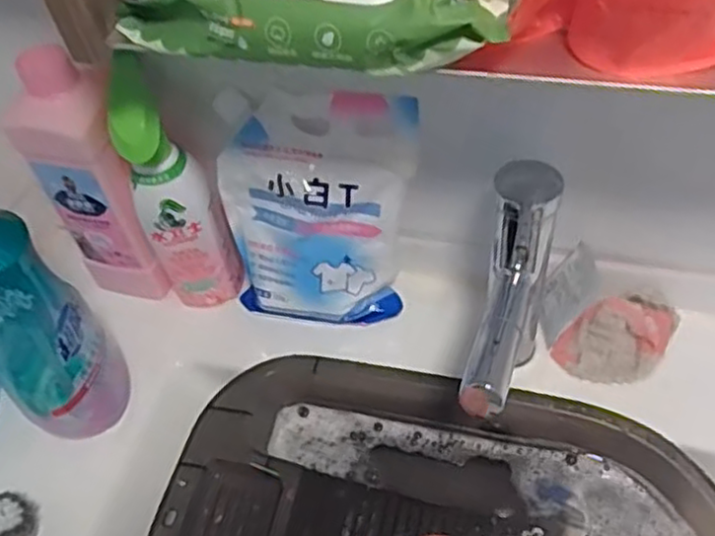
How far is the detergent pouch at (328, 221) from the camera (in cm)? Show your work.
Edge pixels: (318, 93), (318, 321)
Physical size ≈ 19.6 cm
Size in pixels = 321 − 93 = 228 px
Focal length ≈ 700 px
Distance = focal length × physical size ÷ size in pixels = 700 × 19.6 ÷ 228 = 60.2 cm
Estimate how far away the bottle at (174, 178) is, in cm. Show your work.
Edge pixels: (112, 53), (235, 298)
Physical size ≈ 23.7 cm
Size in pixels = √((235 − 112)² + (298 − 53)²) = 274 px
Distance = focal length × physical size ÷ size in pixels = 700 × 23.7 ÷ 274 = 60.5 cm
